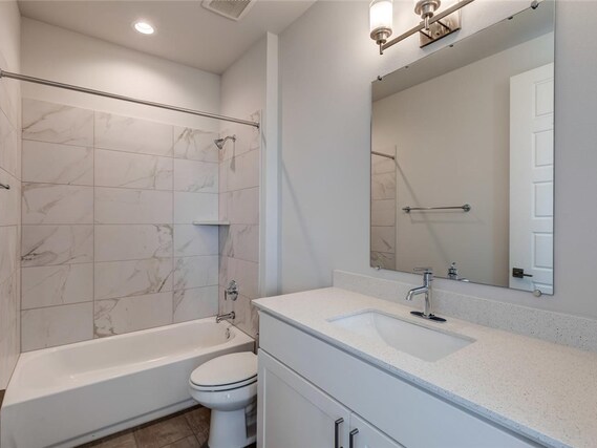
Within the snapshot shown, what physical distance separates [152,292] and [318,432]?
197 centimetres

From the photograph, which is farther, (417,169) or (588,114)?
(417,169)

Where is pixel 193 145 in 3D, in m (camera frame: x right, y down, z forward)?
(-0.95, -0.71, 2.78)

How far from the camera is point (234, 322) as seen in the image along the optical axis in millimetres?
2597

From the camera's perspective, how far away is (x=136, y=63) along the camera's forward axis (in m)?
2.52

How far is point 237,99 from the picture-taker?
2.65 meters

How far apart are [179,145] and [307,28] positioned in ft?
4.71

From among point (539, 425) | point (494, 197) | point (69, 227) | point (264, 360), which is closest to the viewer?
point (539, 425)

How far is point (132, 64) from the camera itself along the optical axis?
2498mm

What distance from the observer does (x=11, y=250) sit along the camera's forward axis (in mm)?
1760

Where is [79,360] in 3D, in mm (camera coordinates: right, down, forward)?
(-1600, 994, 2221)

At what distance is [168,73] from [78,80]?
685mm

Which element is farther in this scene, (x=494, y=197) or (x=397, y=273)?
(x=397, y=273)

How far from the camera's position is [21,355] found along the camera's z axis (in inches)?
80.6

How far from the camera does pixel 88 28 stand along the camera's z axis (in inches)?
87.2

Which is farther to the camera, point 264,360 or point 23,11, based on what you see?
point 23,11

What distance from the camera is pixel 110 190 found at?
7.89 feet

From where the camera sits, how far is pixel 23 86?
6.85 feet

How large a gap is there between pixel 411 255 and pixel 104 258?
2.25 meters

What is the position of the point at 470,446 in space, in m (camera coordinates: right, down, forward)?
(0.38, 0.49, 0.68)

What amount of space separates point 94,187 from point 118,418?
1608 mm

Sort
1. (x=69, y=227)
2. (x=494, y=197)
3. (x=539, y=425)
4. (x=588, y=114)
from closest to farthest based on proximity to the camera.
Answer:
(x=539, y=425), (x=588, y=114), (x=494, y=197), (x=69, y=227)

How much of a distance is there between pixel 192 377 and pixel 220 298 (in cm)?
114
